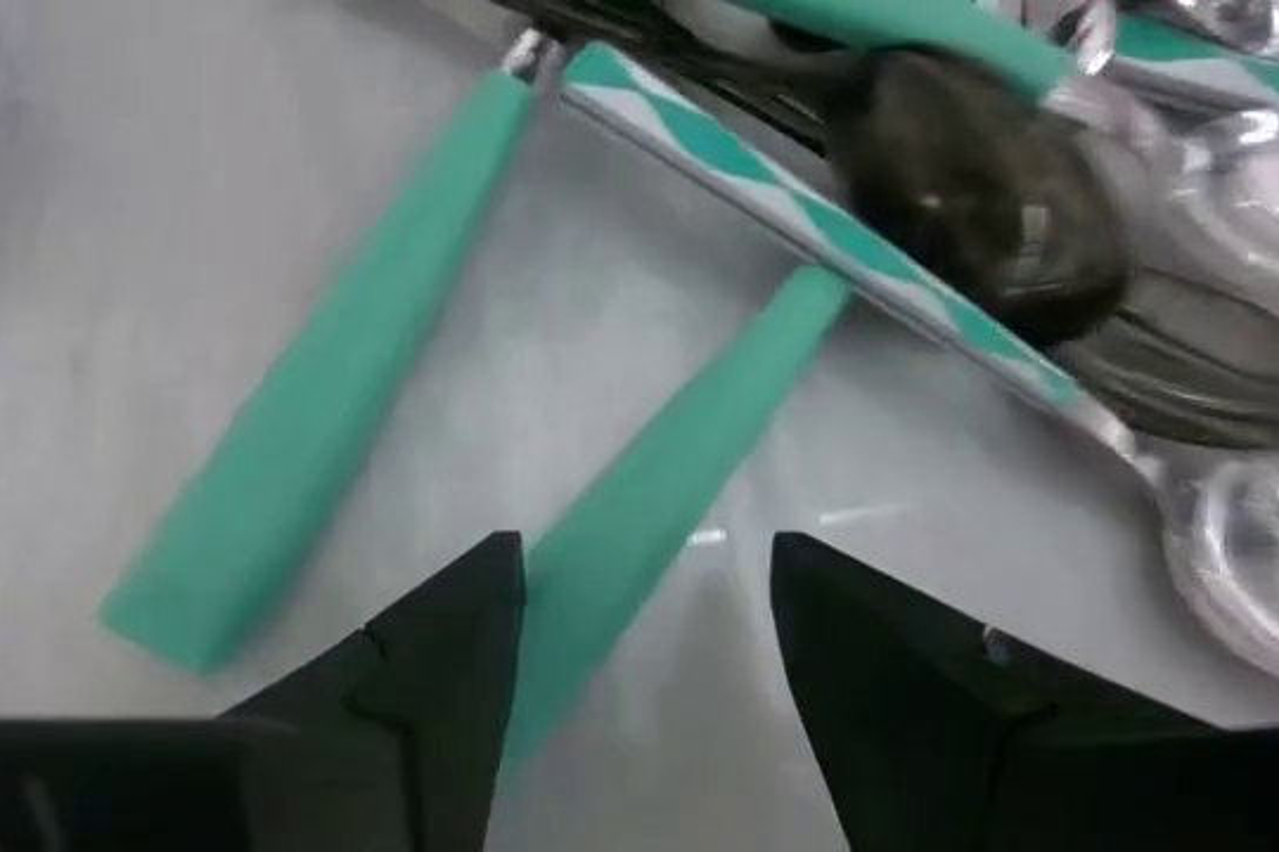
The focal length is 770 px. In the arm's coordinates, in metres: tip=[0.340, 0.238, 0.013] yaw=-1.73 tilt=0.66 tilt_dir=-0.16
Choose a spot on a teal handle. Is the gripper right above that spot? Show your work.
Teal handle: pixel (664, 512)
Spot straight below the gripper: (642, 563)
Gap right in the image ~ 0.003 m
Gap up in the image ~ 0.008 m
Image right, in the arm's axes = (cos(yaw), sin(yaw)) = (cos(-1.73), sin(-1.73)) = (-0.159, -0.987)
Image up, in the arm's axes = (-sin(yaw), cos(yaw)) = (0.987, -0.159)
Move = gap right * image right + gap up * image up = 0.003 * (-0.159, -0.987) + 0.008 * (0.987, -0.159) = (0.007, -0.004) m
Target = tip + move = (0.340, 0.238) + (0.007, -0.004) = (0.347, 0.234) m
Distance to move = sqrt(0.007**2 + (-0.004)**2) = 0.008 m
Lined up (within 0.02 m)? 0.008 < 0.02, so yes
